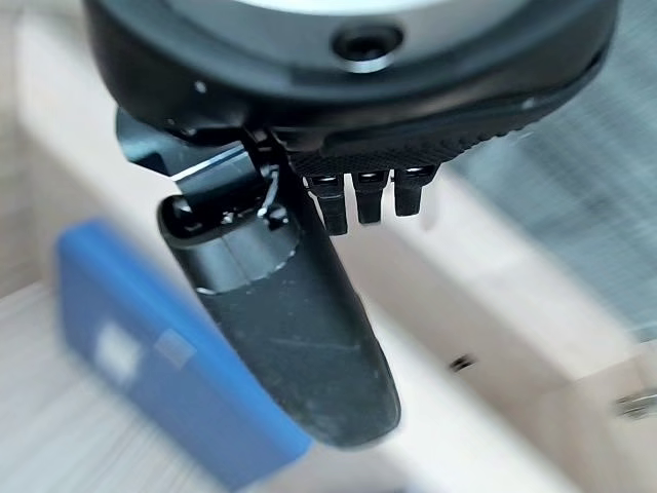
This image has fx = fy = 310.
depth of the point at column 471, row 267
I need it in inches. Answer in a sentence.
Along the camera's viewing axis, the point at column 471, row 267 is 22.5 in out.
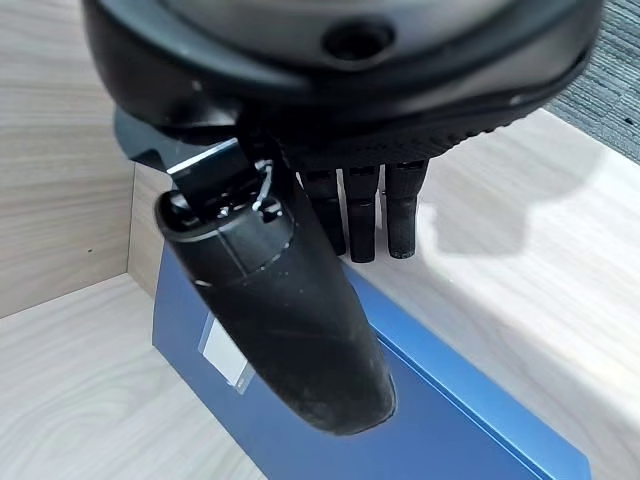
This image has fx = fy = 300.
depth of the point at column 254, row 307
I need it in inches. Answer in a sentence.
Along the camera's viewing axis, the point at column 254, row 307 is 2.6 in out.
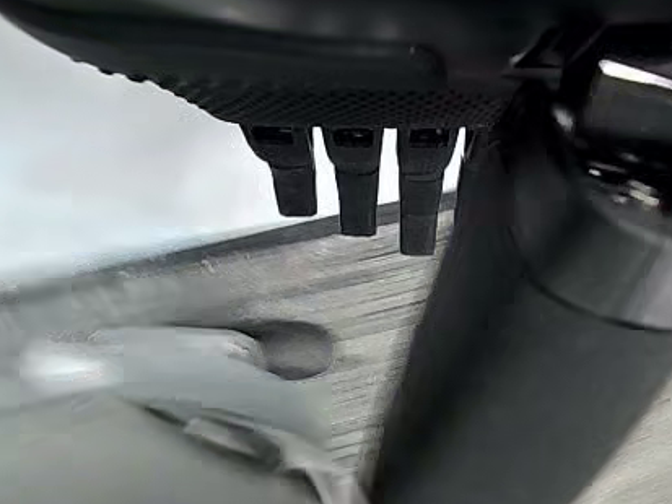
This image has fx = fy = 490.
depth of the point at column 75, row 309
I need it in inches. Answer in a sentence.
Along the camera's viewing axis, the point at column 75, row 309 is 22.6 in out.
